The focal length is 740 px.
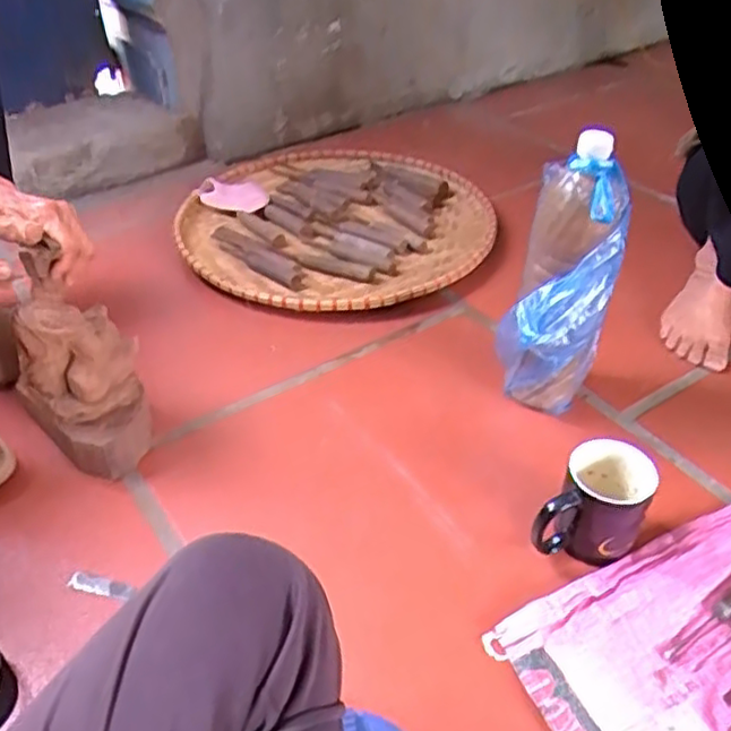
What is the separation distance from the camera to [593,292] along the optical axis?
783mm

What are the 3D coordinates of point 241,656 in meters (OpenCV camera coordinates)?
(-0.071, 0.167, 0.427)

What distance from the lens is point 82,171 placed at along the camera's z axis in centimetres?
129.5

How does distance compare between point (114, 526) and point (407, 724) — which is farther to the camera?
point (114, 526)

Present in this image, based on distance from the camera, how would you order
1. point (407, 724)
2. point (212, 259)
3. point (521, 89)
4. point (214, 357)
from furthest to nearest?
point (521, 89)
point (212, 259)
point (214, 357)
point (407, 724)

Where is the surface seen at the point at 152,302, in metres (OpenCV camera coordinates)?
(-0.297, -0.087, 1.034)

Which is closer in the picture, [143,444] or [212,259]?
[143,444]

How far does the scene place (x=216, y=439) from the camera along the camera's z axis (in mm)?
861

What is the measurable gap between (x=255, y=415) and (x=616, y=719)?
0.499m

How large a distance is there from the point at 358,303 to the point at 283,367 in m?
0.148

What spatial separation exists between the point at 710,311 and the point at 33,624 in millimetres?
902

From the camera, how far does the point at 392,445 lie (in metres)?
0.872

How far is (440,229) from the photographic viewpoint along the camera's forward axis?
1260 millimetres

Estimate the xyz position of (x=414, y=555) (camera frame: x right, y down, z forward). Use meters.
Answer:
(0.049, 0.190, 0.747)

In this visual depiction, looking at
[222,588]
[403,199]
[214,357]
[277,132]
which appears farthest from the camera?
[277,132]

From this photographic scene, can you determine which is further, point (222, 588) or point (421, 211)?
point (421, 211)

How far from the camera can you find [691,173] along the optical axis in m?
1.107

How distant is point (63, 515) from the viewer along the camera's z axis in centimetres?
78.1

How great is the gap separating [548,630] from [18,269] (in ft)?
1.958

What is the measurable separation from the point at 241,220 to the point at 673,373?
0.734 m

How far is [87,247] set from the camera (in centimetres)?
72.1

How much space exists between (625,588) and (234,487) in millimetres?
415

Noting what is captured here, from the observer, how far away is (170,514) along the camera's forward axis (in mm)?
786
